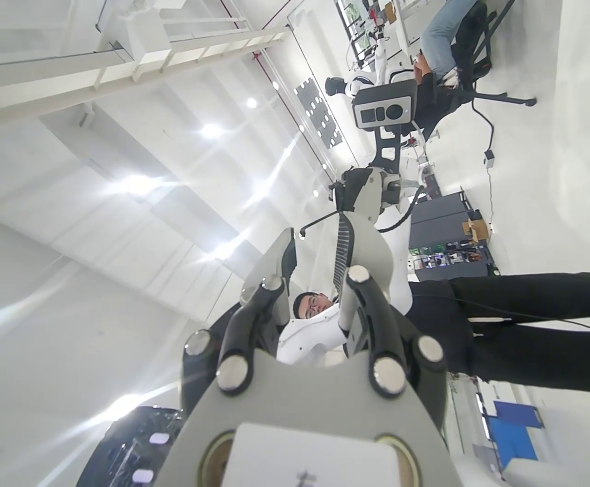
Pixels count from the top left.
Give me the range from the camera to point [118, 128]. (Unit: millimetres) 3234 millimetres.
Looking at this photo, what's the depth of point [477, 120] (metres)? 2.605 metres.
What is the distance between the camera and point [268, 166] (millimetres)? 5263 millimetres.
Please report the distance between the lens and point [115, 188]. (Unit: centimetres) 315.2 centimetres.
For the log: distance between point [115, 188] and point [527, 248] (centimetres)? 564.7 centimetres.
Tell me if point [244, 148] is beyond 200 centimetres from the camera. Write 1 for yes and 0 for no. 1
